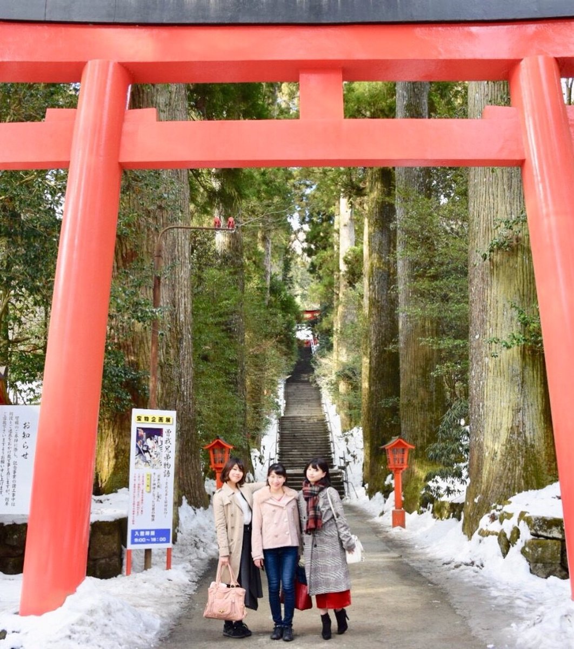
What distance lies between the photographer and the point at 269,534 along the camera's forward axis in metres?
5.04

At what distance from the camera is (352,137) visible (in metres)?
5.59

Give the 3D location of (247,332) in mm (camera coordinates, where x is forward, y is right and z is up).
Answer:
(22062, -1296, -273)

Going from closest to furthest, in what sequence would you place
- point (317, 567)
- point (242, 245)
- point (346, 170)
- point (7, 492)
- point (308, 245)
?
point (317, 567) < point (7, 492) < point (346, 170) < point (242, 245) < point (308, 245)

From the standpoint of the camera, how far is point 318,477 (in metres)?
5.14

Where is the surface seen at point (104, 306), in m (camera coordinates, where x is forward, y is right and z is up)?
(5.49, -1.49, 0.15)

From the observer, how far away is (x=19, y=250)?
680cm

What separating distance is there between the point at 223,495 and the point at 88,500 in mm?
1026

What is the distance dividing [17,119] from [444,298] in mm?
8362

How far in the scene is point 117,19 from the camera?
18.9 feet

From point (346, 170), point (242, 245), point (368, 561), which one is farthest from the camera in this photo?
point (242, 245)

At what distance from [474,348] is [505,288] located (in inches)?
38.0

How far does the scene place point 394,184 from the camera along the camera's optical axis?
1602 centimetres

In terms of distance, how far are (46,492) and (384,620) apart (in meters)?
2.84

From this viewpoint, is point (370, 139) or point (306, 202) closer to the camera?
point (370, 139)

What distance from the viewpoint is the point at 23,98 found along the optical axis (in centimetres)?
711

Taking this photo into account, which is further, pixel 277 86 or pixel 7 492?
pixel 277 86

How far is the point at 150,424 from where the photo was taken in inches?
292

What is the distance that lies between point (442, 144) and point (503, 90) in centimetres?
367

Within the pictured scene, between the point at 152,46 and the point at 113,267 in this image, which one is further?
the point at 113,267

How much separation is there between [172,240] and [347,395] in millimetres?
15999

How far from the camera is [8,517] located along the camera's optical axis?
6852mm

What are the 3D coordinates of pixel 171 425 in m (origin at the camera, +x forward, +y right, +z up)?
(7.63, -1.31, -1.14)
